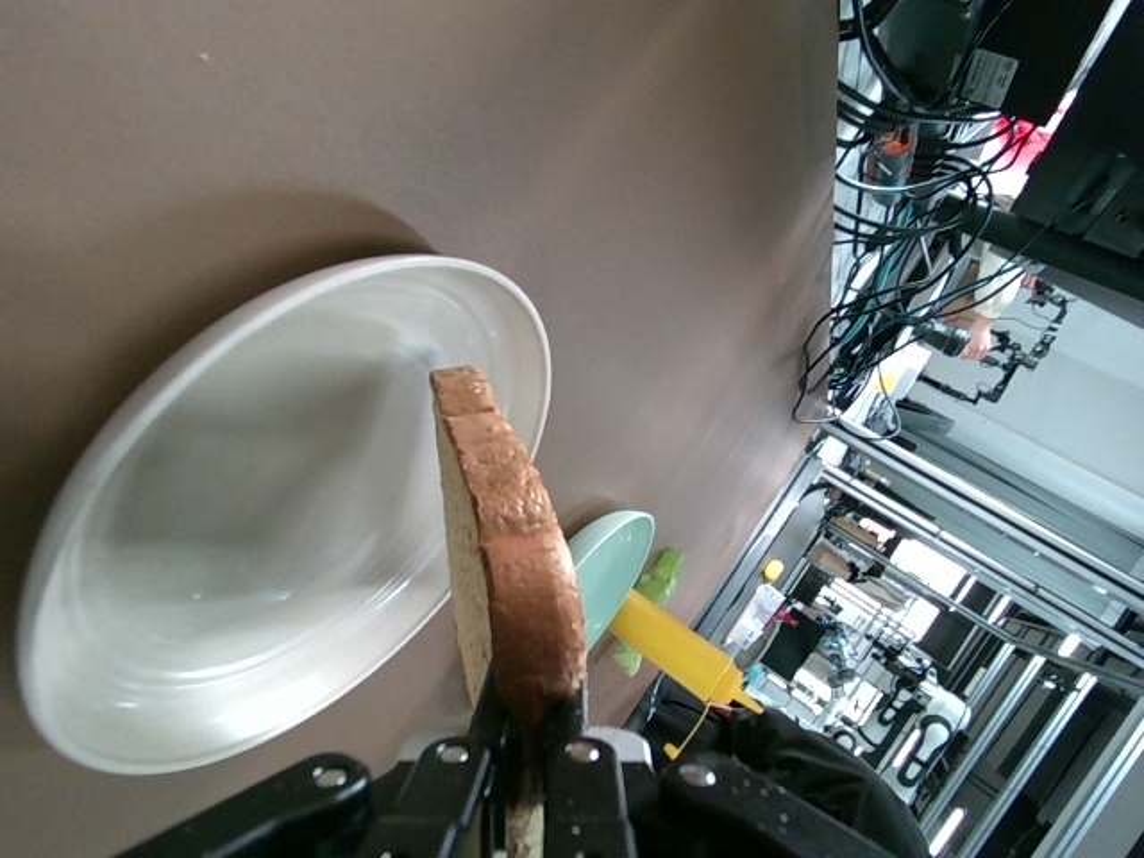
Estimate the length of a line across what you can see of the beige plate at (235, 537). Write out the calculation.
Real span ≈ 18.5 cm
Opposite edges: (46, 741), (509, 279)
Span in pixels = √((509 - 46)² + (741 - 279)²) = 654 px
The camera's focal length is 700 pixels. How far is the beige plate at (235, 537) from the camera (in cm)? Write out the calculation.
Distance from the camera = focal length · real span / span in pixels = 700 · 18.5 / 654 = 19.8 cm
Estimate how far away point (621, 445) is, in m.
0.498
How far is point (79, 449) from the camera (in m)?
0.173
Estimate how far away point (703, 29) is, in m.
0.299
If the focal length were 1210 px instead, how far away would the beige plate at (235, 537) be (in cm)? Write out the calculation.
Distance from the camera = focal length · real span / span in pixels = 1210 · 18.5 / 654 = 34.2 cm
